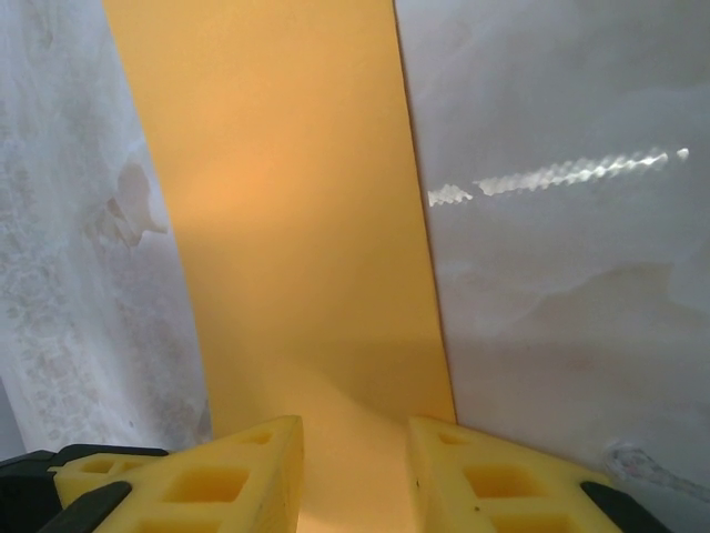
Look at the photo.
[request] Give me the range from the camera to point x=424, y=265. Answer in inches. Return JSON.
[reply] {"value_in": 3.1}
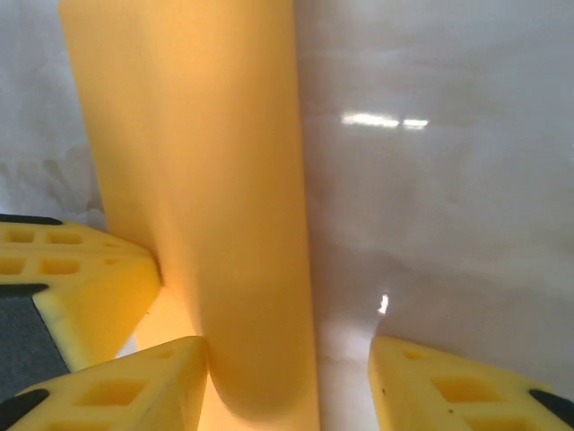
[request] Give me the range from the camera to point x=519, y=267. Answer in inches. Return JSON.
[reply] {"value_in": 2.8}
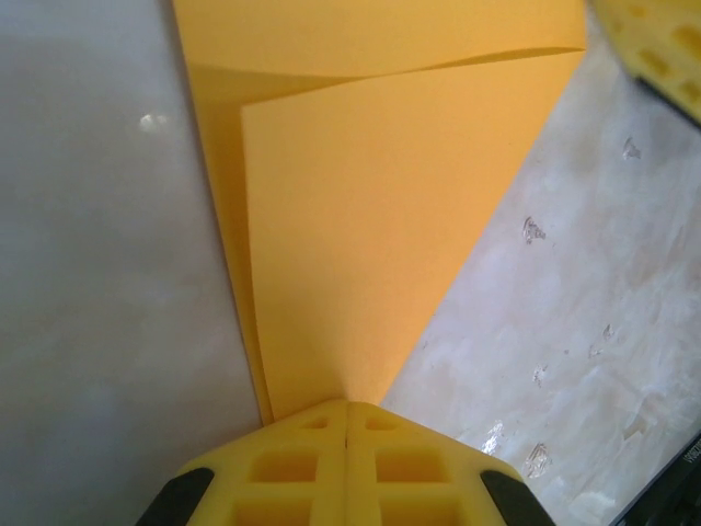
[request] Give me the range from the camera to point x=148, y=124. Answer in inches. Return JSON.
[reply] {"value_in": 2.2}
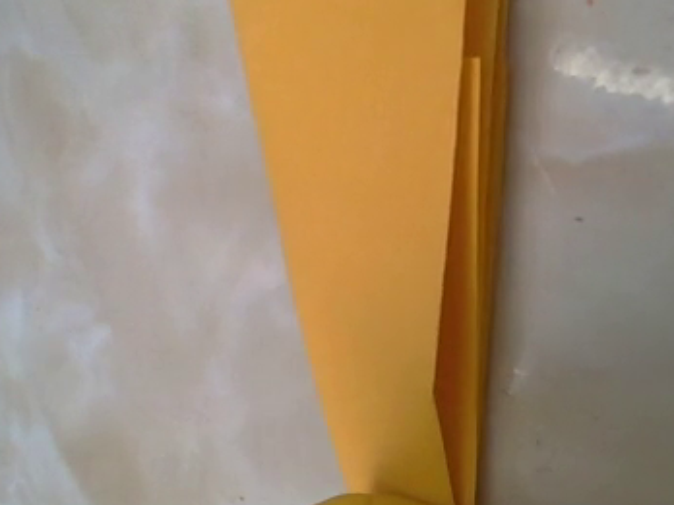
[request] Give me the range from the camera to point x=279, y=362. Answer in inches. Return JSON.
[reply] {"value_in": 4.1}
